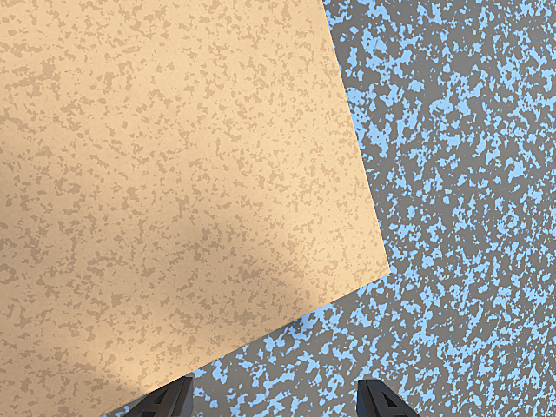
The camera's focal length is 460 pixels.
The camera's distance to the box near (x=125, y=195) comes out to 0.112 m.
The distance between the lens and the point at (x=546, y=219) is 0.201 m.
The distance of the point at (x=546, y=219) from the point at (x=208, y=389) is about 0.160 m.
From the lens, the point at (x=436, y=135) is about 0.173 m away.
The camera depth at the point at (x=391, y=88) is 0.163 m.
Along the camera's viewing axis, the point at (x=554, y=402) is 0.217 m out.
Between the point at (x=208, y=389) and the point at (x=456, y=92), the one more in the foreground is the point at (x=208, y=389).
